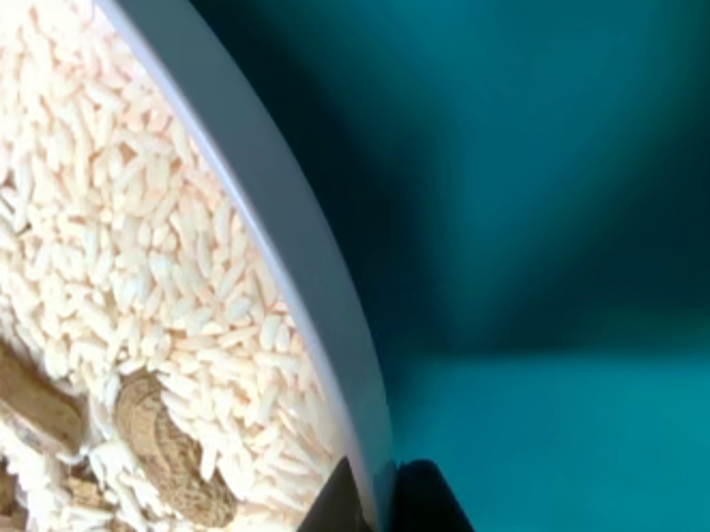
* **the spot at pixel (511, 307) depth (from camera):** 0.100 meters
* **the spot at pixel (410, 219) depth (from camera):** 0.102 meters
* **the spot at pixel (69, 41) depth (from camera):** 0.096 meters
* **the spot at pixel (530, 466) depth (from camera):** 0.112 meters
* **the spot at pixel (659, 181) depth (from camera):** 0.082 meters
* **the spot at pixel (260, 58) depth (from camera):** 0.101 meters
